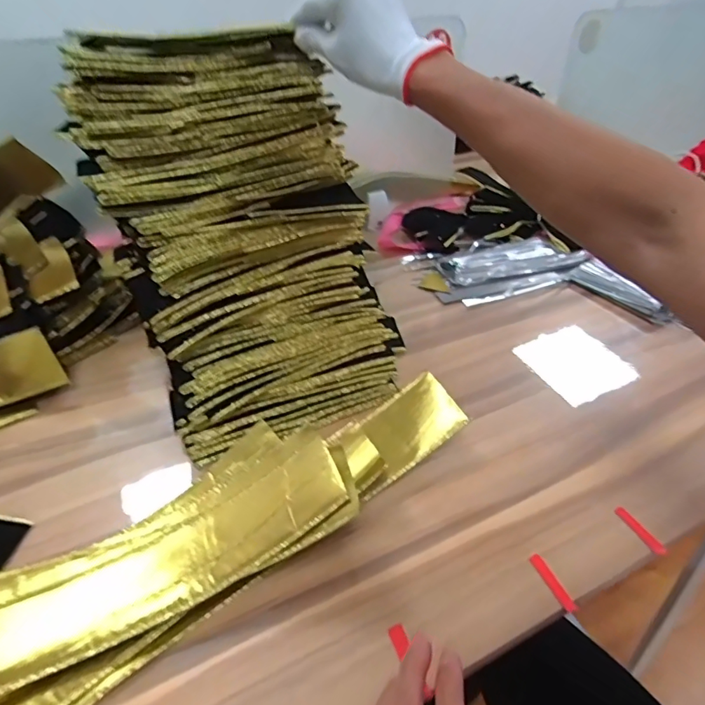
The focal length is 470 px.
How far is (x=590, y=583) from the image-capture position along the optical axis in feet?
1.168

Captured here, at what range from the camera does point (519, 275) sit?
65.6 cm

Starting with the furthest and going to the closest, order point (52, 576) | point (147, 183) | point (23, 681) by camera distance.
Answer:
point (147, 183), point (52, 576), point (23, 681)

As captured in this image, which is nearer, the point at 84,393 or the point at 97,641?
the point at 97,641

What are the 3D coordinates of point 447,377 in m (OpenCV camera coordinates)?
(0.108, 0.027, 0.534)

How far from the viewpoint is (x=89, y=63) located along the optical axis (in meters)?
0.410

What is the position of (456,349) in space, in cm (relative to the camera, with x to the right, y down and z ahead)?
(12.4, -0.5, 56.2)

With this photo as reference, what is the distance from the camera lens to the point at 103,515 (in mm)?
414

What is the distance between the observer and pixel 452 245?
0.734 m

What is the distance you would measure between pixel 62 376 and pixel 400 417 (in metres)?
0.341

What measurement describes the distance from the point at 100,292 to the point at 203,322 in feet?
0.763

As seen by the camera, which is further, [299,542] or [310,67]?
[310,67]

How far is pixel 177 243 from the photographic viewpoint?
395 millimetres

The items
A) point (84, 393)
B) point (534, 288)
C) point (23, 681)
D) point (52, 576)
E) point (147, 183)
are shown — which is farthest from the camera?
point (534, 288)

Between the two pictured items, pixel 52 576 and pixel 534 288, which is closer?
pixel 52 576

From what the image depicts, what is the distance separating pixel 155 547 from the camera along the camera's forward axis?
0.366 metres

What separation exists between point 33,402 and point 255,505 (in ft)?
0.981

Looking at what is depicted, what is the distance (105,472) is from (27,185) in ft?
1.031

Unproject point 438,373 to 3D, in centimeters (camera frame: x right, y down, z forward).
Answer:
(9.8, 2.3, 53.6)

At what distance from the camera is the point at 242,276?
0.442m

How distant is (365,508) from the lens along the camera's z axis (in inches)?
15.85

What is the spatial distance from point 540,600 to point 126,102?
526mm

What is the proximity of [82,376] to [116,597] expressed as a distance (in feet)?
0.894
